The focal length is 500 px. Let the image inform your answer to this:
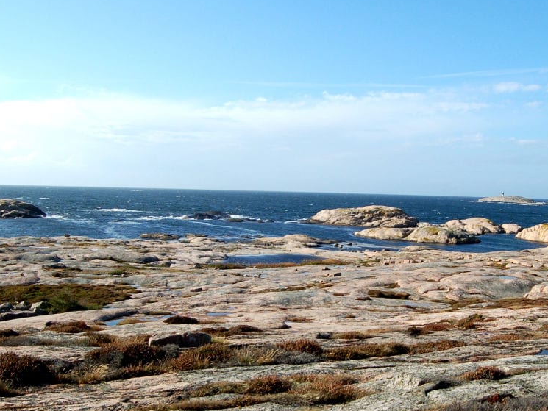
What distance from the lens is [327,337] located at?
1010 inches

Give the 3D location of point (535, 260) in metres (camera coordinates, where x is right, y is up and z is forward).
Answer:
(40.68, -8.73, 74.07)

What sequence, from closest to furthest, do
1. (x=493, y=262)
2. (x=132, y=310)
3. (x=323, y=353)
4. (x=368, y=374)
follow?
(x=368, y=374) < (x=323, y=353) < (x=132, y=310) < (x=493, y=262)

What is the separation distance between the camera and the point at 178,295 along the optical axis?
160 ft

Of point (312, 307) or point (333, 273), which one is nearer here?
point (312, 307)

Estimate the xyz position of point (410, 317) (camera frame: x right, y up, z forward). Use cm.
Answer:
(930, -771, 3299)

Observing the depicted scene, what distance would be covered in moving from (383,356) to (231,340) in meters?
7.82

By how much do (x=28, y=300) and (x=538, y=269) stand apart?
58.0 m

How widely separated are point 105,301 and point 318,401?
35.5 m

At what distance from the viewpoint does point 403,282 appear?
52063 mm

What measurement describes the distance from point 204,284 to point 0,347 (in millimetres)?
32434

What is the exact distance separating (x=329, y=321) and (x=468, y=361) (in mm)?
14558

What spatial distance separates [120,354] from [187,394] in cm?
544

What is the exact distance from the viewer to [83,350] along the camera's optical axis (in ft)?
73.2

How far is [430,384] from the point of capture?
46.1 ft

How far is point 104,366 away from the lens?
19378 mm

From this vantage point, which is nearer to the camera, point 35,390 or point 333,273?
point 35,390

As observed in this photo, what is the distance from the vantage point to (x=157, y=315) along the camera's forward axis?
3769 cm

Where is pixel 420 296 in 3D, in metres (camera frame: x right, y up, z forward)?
(13.94, -8.77, 46.21)

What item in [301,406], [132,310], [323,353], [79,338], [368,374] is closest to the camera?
[301,406]

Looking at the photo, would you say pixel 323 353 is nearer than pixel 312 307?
Yes

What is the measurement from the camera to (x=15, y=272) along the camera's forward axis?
61452 millimetres

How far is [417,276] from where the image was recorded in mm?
54712
